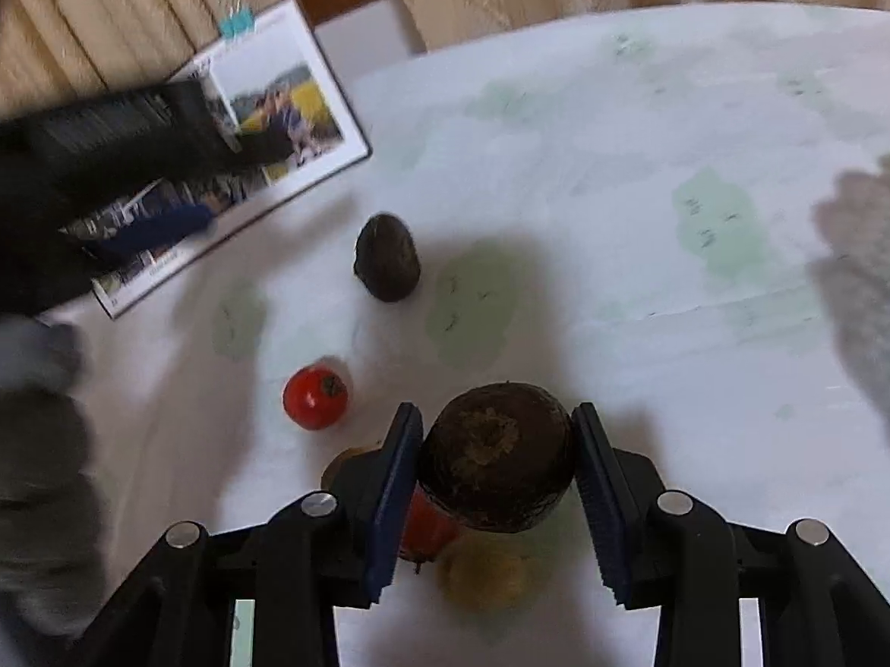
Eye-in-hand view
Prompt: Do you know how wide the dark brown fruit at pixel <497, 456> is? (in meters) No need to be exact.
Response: 0.04 m

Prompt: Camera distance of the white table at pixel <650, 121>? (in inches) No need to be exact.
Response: 10 in

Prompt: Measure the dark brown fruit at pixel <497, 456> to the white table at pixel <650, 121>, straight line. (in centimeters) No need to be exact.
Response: 24 cm

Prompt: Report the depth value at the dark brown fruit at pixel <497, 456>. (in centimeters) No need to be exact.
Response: 10 cm

